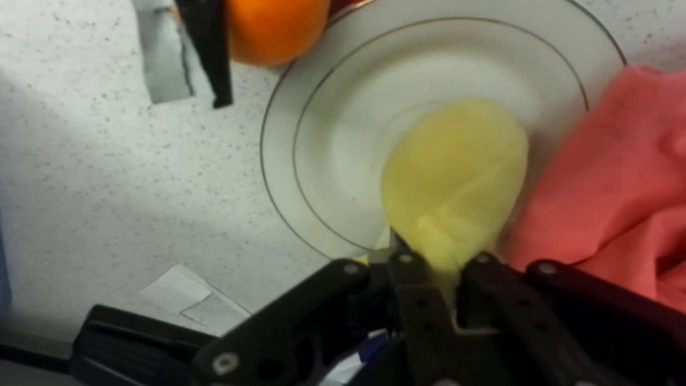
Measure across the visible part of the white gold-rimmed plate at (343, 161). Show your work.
Actual span: about 14.2 cm
Edge pixels: (262, 169), (606, 30)
Span in the image = sqrt((606 - 262)^2 + (169 - 30)^2) = 371 px
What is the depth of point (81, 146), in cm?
19.2
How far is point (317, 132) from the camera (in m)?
0.174
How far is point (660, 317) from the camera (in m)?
0.098
